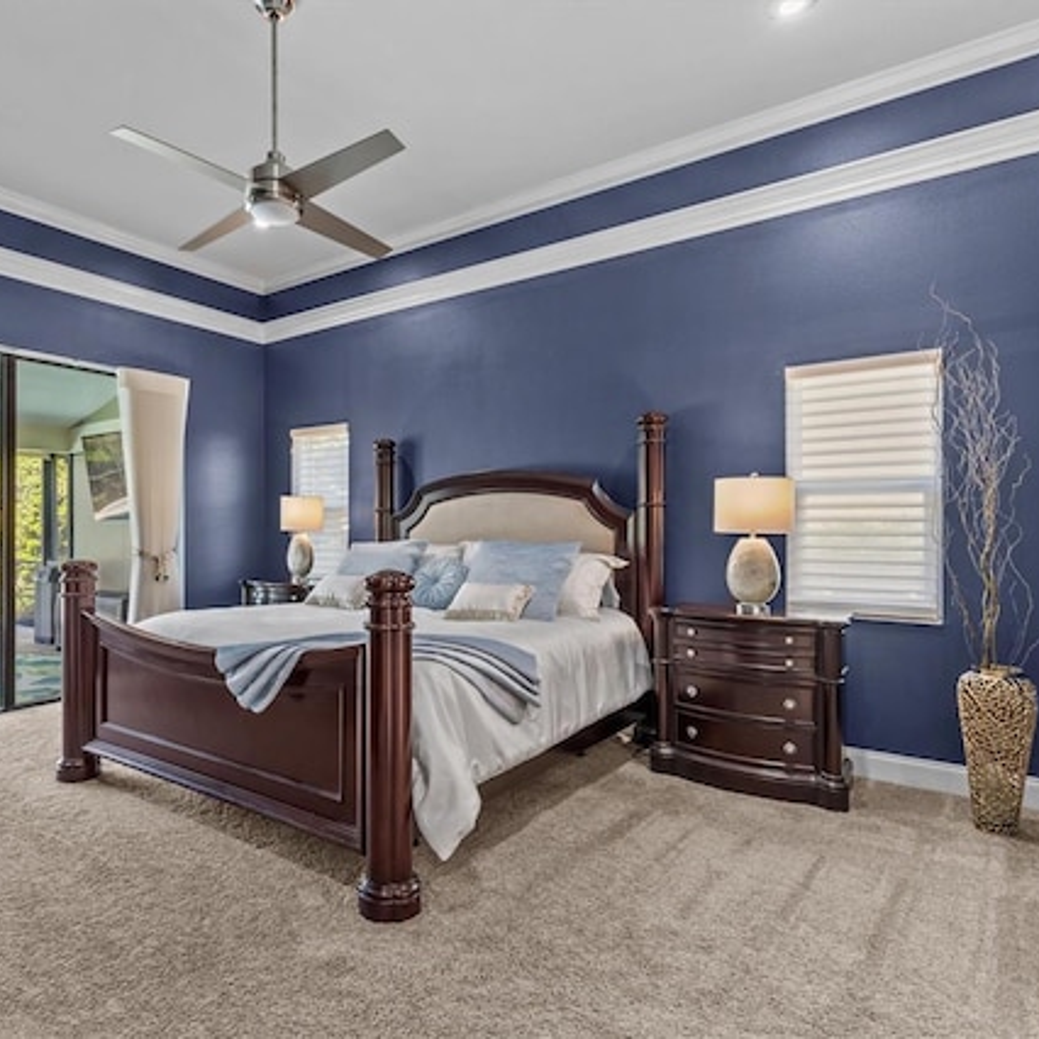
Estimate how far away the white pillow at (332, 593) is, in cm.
436.9
